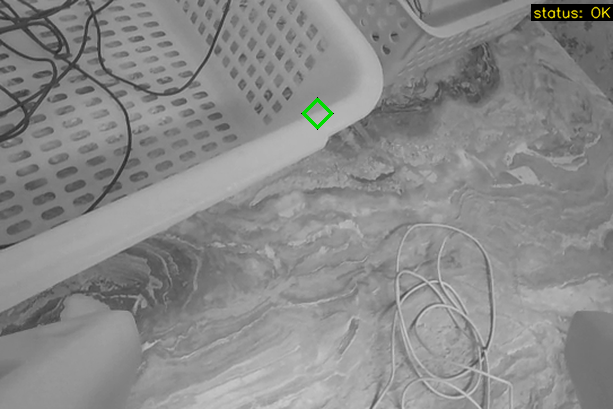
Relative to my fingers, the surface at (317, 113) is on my left.
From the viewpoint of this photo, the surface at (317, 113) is 20.9 cm away.
